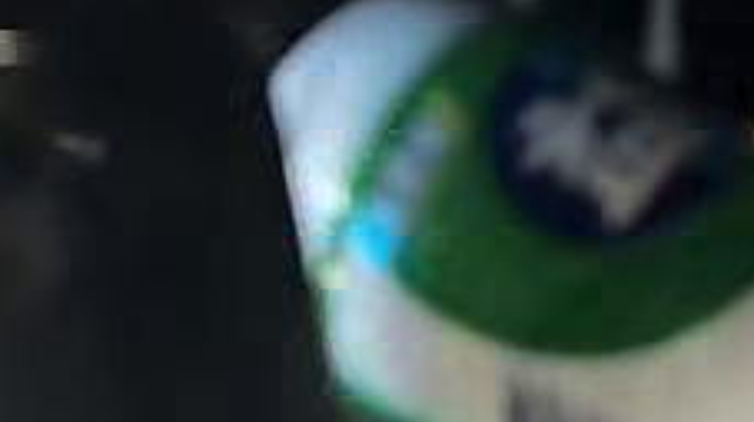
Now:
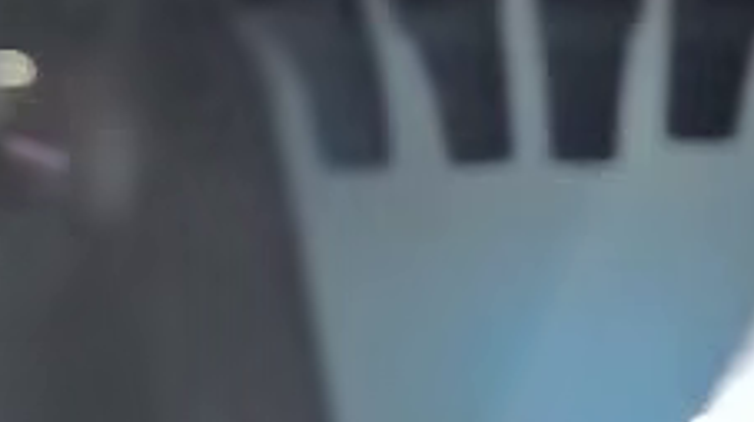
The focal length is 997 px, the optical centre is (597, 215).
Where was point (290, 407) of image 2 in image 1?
on the gripper
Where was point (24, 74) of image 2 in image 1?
moved
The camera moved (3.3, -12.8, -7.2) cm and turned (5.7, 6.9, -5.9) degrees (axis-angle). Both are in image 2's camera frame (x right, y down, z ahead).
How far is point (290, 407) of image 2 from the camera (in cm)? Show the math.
Same point in image 1: it moves with the camera, so can't triangulate
Depth by eye ≈ 6.4 cm
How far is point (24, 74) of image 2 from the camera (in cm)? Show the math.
Same point in image 1: it moved, so can't triangulate
Depth by eye ≈ 4.9 cm
